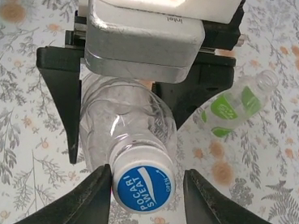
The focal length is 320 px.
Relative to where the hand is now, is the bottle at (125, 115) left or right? left
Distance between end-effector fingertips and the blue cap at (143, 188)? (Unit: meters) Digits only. 0.008
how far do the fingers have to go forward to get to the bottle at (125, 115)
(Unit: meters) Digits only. 0.042
